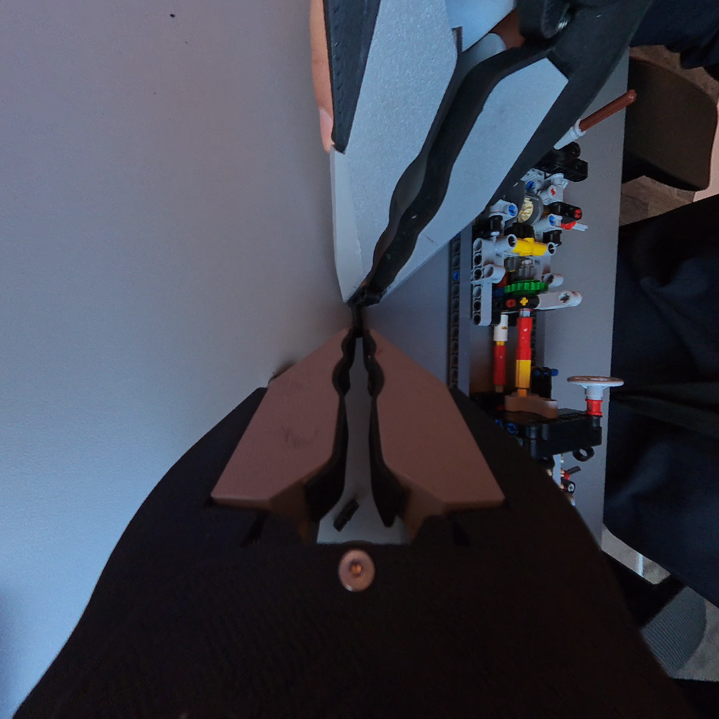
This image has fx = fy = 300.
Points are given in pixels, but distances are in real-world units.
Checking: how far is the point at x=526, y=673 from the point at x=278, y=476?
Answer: Somewhere around 52 millimetres.
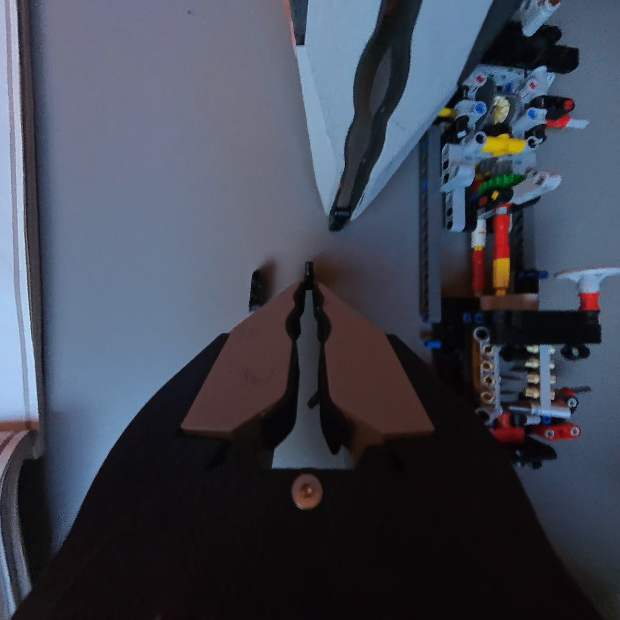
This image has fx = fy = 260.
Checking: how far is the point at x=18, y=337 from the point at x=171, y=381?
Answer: Somewhere around 118 millimetres.
